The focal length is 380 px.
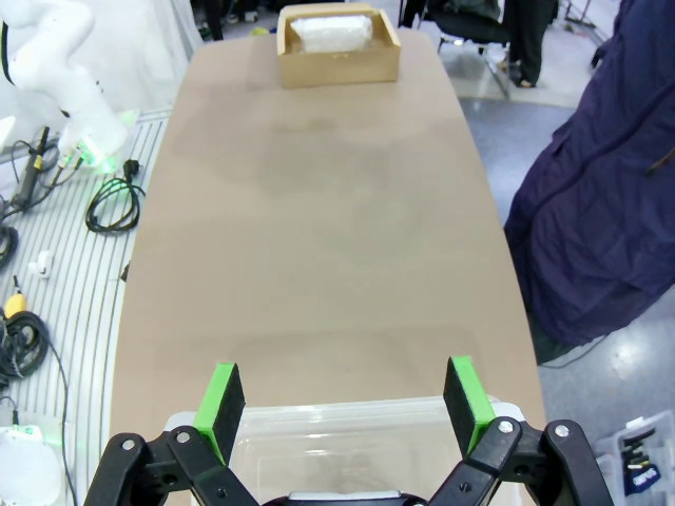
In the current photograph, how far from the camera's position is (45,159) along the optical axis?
0.863 metres

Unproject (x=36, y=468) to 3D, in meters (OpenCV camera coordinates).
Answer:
(-0.535, 0.367, 0.452)

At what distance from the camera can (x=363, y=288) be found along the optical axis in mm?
532

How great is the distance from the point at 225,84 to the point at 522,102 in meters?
2.026

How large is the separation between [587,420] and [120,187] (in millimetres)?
1784

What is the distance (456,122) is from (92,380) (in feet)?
2.792

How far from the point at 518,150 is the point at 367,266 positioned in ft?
5.705

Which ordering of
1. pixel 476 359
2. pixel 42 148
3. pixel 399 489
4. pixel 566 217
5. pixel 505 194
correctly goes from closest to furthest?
pixel 399 489
pixel 476 359
pixel 566 217
pixel 42 148
pixel 505 194

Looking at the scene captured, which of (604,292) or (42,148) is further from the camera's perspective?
(42,148)

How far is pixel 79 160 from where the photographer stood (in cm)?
78.3

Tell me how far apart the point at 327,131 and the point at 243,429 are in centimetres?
51.6

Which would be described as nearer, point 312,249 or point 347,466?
point 347,466

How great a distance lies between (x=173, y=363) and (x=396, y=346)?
0.997 feet

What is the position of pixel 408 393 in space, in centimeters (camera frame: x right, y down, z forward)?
(8.9, 16.8, 46.3)

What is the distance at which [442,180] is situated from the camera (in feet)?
2.033

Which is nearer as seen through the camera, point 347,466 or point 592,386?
point 347,466

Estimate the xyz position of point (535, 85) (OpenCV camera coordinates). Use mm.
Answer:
(1326, -1181, 2166)

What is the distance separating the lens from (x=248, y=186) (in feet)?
2.040

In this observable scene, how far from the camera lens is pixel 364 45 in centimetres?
77.7

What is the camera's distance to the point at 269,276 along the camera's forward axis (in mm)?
544

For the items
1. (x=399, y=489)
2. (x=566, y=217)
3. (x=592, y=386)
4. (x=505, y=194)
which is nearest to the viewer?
(x=399, y=489)

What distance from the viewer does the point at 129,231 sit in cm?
74.7

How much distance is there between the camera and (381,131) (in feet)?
2.212
